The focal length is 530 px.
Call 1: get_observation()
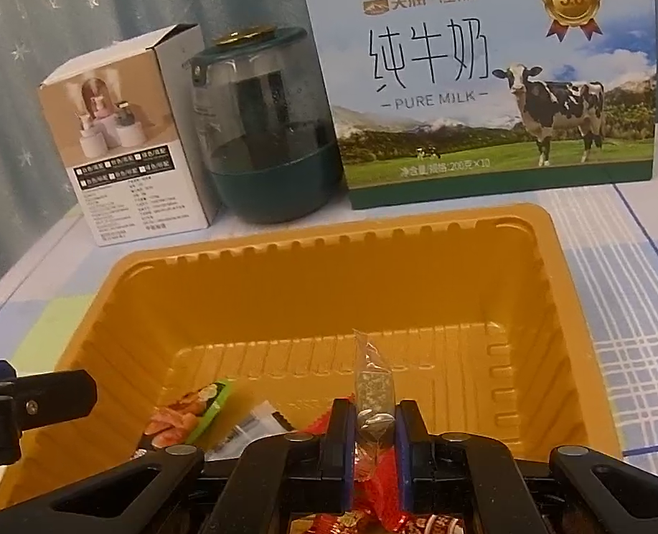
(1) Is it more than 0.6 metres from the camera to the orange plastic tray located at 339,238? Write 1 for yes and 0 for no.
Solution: 0
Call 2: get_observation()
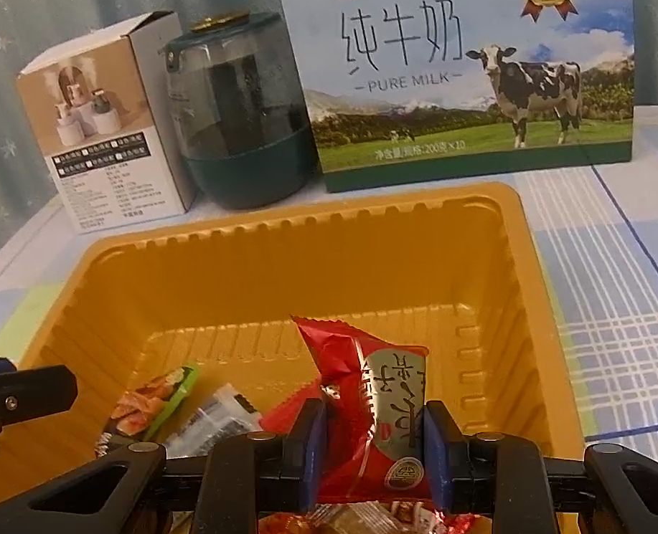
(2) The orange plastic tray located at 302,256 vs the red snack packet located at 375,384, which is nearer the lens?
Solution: The red snack packet
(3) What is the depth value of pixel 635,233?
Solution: 0.332 metres
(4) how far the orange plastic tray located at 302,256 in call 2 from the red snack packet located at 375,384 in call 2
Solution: 0.181 metres
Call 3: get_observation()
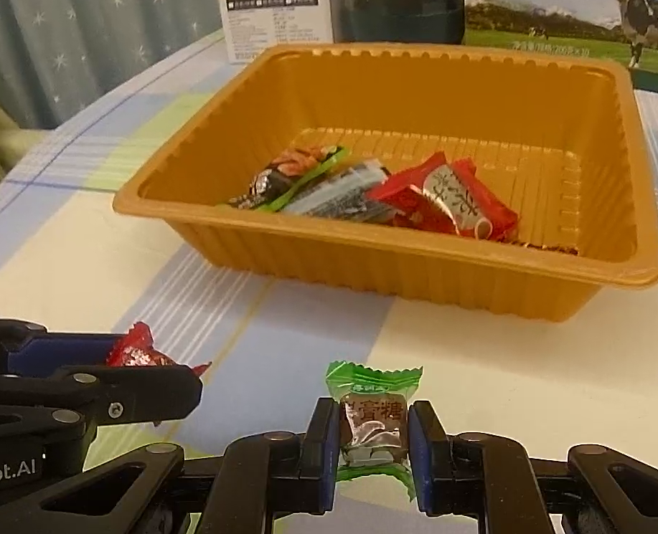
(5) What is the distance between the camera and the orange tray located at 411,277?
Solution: 0.253 metres
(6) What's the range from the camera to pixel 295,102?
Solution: 0.406 metres
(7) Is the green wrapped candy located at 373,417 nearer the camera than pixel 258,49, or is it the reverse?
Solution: The green wrapped candy located at 373,417
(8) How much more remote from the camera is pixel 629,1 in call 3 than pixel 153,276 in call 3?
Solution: 0.071 metres
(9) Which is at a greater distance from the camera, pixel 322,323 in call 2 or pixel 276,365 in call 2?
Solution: Pixel 276,365 in call 2
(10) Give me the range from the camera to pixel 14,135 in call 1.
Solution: 0.747 metres
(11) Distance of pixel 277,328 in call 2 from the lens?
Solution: 0.327 metres
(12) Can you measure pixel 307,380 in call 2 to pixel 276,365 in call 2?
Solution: 0.025 metres
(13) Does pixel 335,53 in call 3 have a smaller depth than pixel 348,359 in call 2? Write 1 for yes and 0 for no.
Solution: 0
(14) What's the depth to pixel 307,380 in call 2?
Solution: 0.290 metres
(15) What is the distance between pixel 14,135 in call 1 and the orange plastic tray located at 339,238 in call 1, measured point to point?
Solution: 0.714 metres
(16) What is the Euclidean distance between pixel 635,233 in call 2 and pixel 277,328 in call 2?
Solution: 0.253 metres
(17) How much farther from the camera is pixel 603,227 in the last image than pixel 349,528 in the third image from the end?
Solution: 0.038 metres
